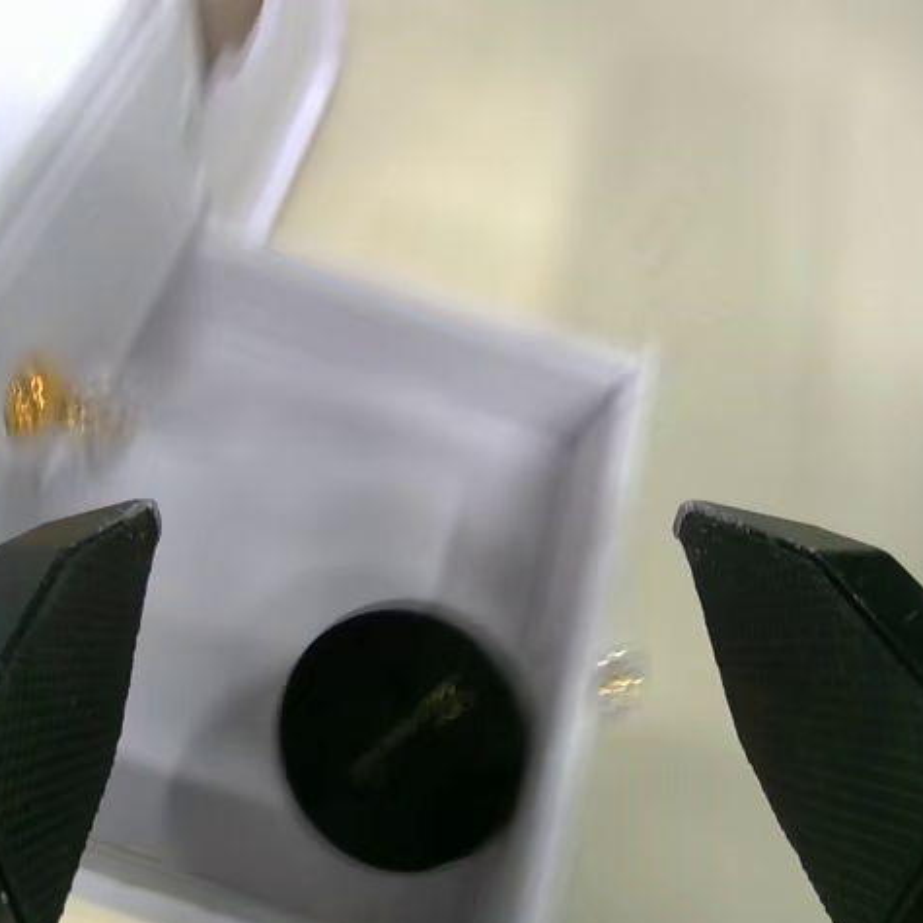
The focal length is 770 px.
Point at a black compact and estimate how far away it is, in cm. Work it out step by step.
Location: (402, 725)
Edge pixels: (343, 622), (460, 857)
Size in pixels = √((460 - 343)² + (857 - 622)²) = 263 px
Real size ≈ 4.8 cm
Distance = focal length × real size / size in pixels = 770 × 4.8 / 263 = 14.1 cm
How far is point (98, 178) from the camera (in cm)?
12.6
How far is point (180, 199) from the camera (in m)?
0.160
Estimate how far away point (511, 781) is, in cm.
14.5
